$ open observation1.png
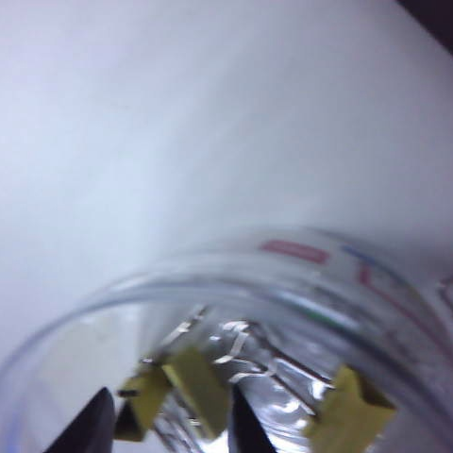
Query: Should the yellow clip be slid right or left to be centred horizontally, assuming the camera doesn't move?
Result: left
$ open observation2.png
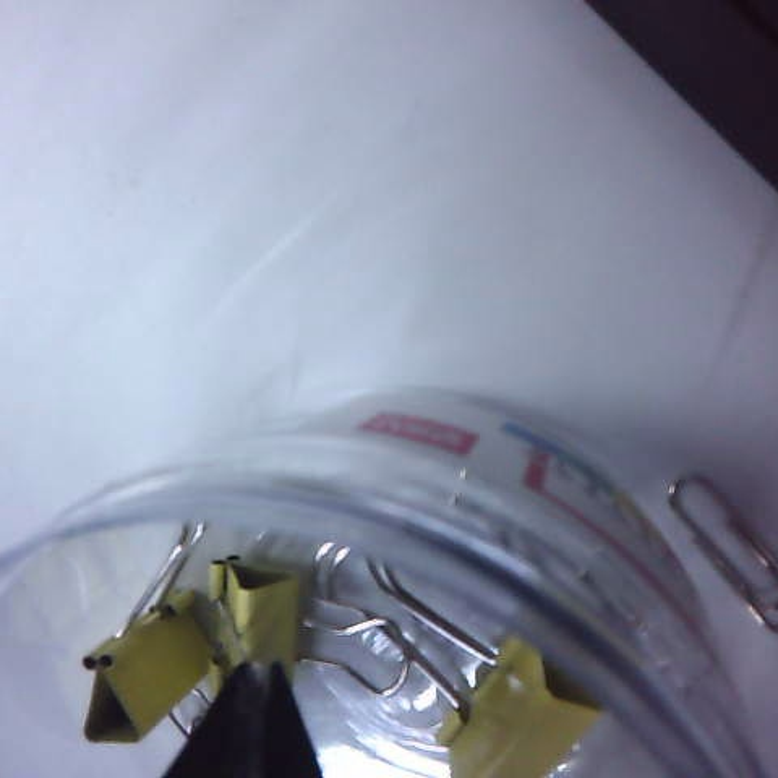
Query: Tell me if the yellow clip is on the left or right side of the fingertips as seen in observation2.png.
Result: left
